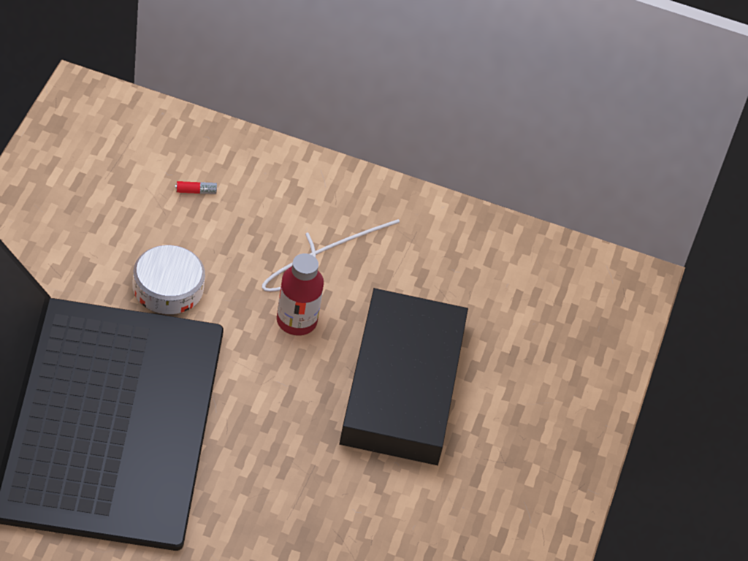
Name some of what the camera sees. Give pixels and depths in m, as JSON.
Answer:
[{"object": "laptop", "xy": [99, 414], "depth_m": 2.373}, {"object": "box", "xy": [405, 377], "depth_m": 2.428}]

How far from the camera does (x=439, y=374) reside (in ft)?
7.993

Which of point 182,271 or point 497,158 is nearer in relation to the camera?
point 182,271

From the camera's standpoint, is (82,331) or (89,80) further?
(89,80)

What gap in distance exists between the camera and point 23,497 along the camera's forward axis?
2290 mm

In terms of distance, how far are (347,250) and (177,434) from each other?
1.177 ft

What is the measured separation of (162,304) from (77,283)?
11.3 cm

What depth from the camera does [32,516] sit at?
2.278 m

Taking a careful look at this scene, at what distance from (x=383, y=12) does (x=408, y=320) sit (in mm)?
596

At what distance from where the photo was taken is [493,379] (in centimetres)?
248.9

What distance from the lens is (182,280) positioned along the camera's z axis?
2.481m

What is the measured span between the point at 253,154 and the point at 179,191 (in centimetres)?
11.9

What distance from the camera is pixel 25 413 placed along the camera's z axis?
2.361 m

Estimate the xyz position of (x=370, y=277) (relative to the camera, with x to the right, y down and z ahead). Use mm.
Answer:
(-4, -4, 2565)

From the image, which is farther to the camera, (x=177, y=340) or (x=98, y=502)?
(x=177, y=340)

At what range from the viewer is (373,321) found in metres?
2.474

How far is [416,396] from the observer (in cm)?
241.2

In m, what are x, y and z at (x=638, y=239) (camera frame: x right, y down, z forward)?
(0.387, -0.059, 3.069)
